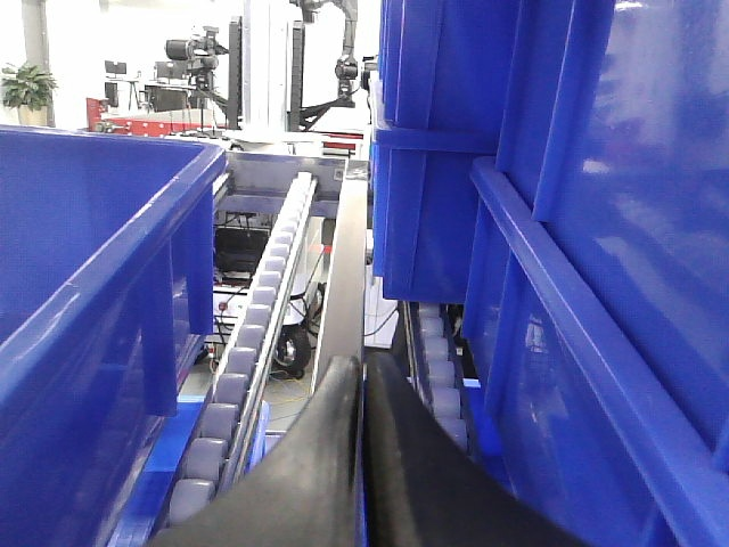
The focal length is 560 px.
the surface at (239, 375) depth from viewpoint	47.3cm
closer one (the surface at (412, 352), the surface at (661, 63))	the surface at (661, 63)
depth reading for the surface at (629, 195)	24.5cm
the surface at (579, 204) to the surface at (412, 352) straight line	29.3cm
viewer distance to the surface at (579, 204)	29.6cm
